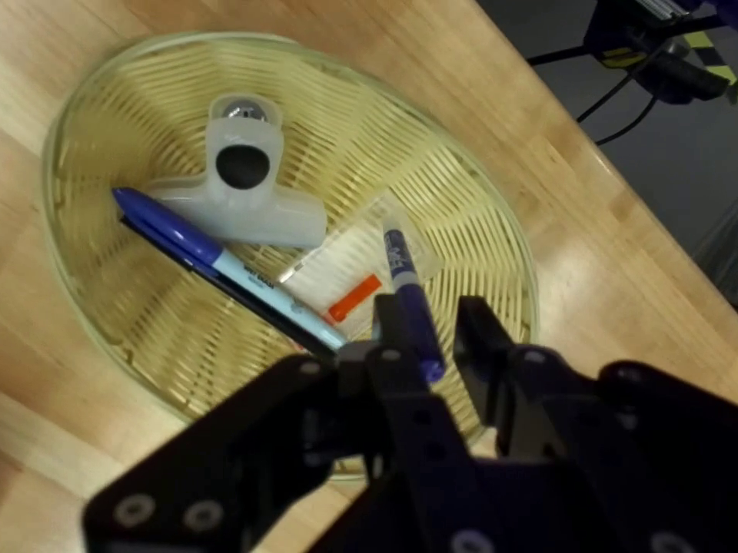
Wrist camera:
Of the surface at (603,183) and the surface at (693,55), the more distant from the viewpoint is the surface at (693,55).
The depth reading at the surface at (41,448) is 283 millimeters.
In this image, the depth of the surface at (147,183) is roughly 256 millimeters.
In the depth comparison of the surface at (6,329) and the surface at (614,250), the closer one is the surface at (6,329).
